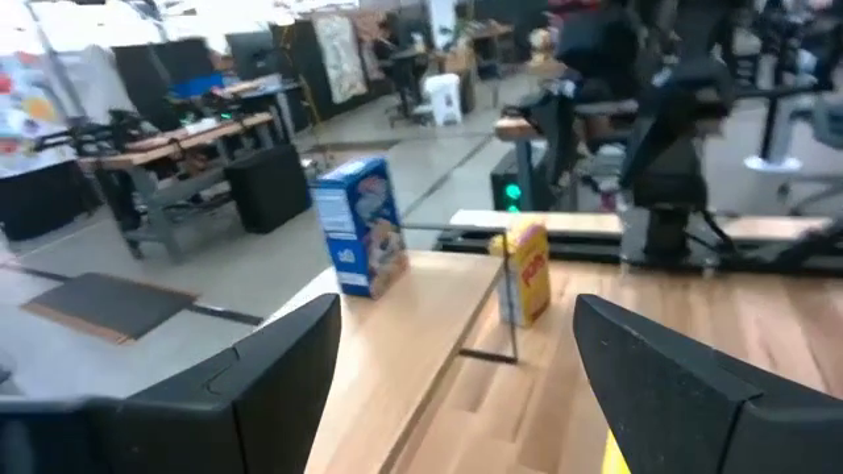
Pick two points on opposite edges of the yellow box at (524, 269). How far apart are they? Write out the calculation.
True size ≈ 14.1 cm
Edges: (524, 219), (524, 325)
Apparent size = 325 - 219 = 106 px
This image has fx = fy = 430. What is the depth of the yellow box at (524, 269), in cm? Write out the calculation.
Depth = focal length · true size / apparent size = 430 · 14.1 / 106 = 57.2 cm
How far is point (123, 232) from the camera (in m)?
3.362
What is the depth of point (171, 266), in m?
3.202
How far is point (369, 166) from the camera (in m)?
0.402
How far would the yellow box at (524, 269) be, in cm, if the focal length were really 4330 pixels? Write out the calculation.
Depth = focal length · true size / apparent size = 4330 · 14.1 / 106 = 576.0 cm
